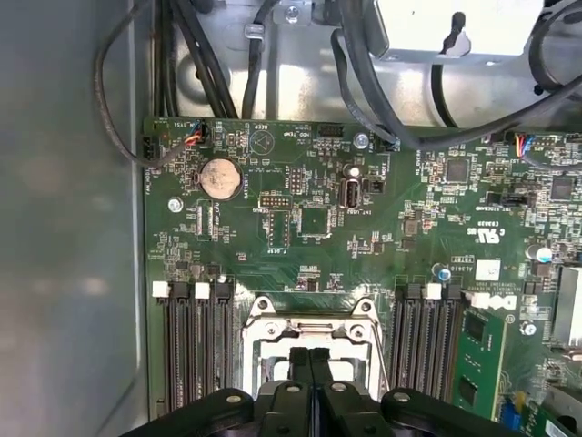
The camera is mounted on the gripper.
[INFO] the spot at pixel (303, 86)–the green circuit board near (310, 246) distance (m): 0.086
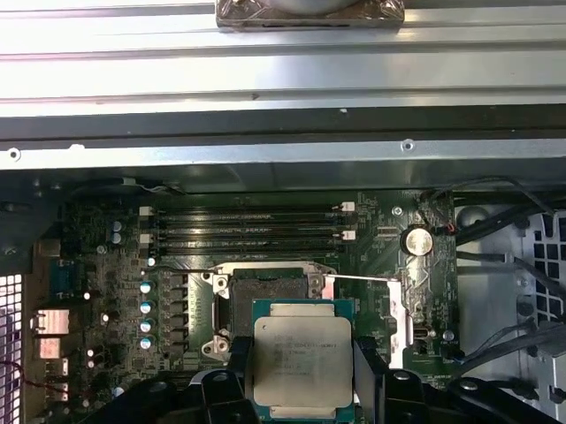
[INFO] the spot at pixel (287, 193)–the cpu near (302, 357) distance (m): 0.141
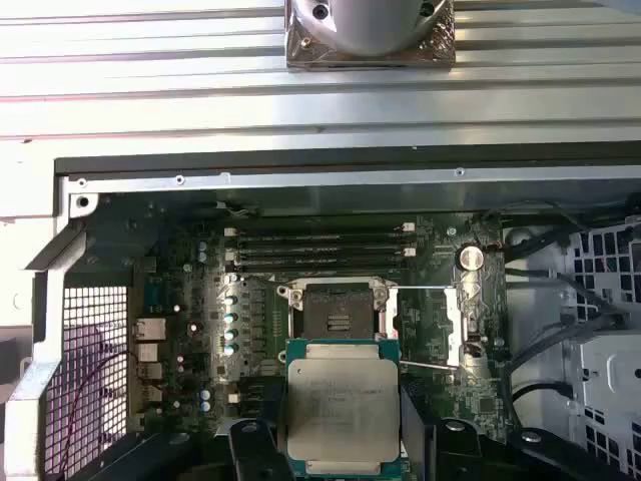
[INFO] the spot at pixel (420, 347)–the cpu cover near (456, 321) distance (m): 0.055
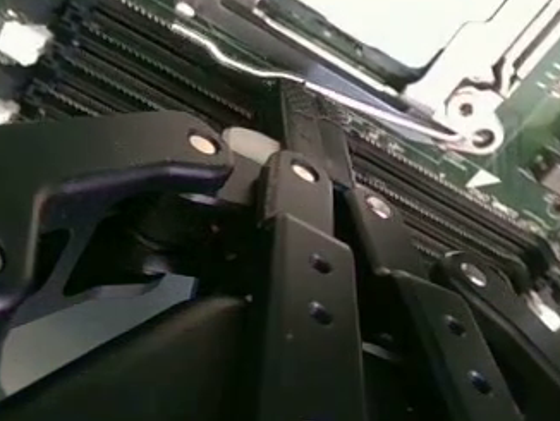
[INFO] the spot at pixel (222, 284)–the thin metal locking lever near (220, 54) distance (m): 0.070
